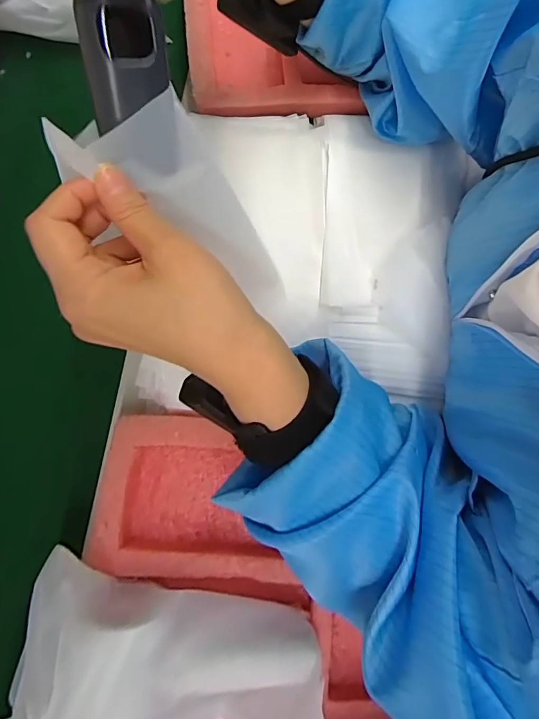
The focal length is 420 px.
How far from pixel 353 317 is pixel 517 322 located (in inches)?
5.26

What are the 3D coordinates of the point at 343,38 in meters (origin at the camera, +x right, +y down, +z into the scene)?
(0.059, -0.259, 0.276)

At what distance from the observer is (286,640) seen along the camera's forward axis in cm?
33.4

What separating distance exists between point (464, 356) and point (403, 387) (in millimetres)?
70

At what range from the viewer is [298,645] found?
0.334 meters

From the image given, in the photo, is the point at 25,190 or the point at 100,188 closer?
the point at 100,188

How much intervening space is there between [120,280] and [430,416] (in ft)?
0.839

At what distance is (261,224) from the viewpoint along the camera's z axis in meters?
0.337

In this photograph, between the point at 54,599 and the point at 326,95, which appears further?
the point at 326,95

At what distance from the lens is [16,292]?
37.7 cm

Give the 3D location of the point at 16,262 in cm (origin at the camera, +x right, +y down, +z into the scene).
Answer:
(-21.4, -9.3, 38.0)

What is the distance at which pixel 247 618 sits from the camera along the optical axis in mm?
332

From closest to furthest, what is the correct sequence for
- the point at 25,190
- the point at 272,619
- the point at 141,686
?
the point at 141,686
the point at 272,619
the point at 25,190

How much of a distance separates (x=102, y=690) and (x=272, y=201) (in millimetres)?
324

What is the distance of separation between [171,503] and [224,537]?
0.155 ft

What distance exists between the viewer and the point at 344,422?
24.0 centimetres

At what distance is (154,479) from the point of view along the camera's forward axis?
1.190 feet

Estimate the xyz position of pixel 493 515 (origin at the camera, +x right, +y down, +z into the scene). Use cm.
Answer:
(12.6, 7.9, 24.6)

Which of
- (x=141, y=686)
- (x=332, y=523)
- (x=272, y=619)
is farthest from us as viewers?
(x=272, y=619)

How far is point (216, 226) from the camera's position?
10.33 inches

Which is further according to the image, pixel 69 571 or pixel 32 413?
pixel 32 413

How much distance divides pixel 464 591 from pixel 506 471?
0.064m

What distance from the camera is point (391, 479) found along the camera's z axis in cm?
25.6
